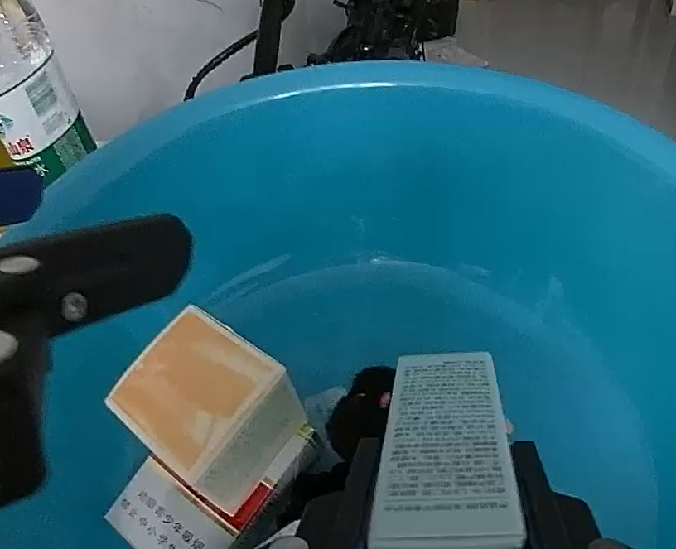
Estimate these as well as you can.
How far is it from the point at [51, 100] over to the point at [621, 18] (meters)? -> 2.708
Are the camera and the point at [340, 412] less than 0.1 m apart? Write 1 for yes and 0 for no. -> 0
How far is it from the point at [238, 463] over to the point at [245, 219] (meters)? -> 0.129
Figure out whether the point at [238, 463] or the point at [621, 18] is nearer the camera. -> point at [238, 463]
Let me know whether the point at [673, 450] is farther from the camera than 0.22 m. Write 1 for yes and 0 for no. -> 0
